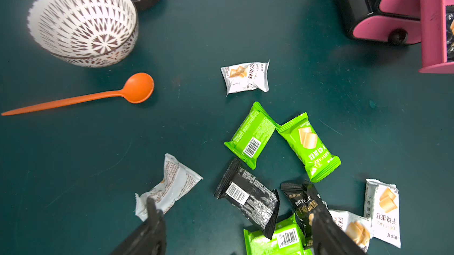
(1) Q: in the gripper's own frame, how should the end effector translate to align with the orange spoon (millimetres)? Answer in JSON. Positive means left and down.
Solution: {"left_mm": 139, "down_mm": -9}
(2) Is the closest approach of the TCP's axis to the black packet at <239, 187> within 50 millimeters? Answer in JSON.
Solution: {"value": false}
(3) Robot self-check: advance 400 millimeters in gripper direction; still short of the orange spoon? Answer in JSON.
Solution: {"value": false}
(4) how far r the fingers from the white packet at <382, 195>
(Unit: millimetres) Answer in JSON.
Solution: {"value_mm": 263}
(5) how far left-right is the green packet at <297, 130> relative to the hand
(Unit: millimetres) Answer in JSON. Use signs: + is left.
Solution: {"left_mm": -84}
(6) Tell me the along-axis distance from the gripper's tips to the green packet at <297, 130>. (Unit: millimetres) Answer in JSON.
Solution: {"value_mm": 166}
